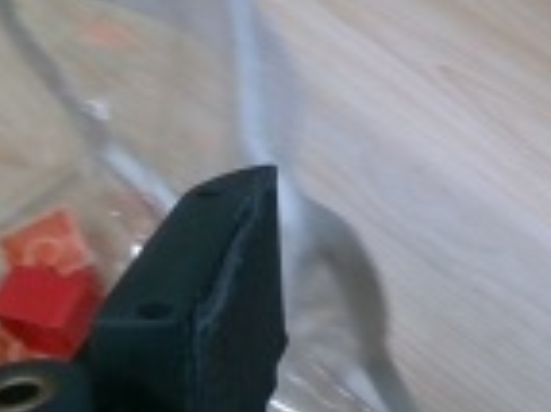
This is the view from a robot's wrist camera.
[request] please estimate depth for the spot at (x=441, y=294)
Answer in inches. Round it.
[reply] ~13 inches.
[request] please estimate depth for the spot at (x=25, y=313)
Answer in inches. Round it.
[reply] ~12 inches.
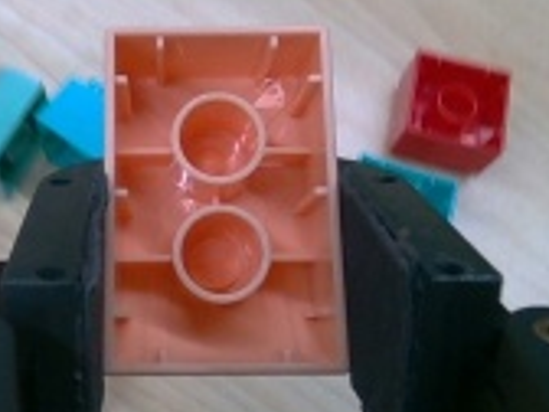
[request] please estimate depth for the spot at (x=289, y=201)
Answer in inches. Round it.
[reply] ~4 inches.
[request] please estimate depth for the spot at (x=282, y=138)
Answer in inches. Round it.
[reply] ~5 inches.
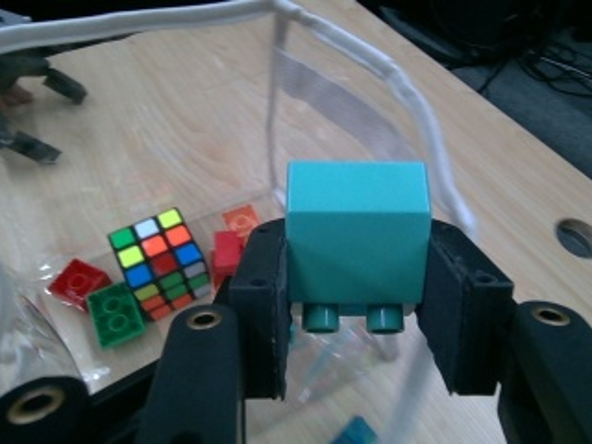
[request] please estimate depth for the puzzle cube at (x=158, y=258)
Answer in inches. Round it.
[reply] ~12 inches.
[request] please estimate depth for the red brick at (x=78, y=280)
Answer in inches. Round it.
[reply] ~13 inches.
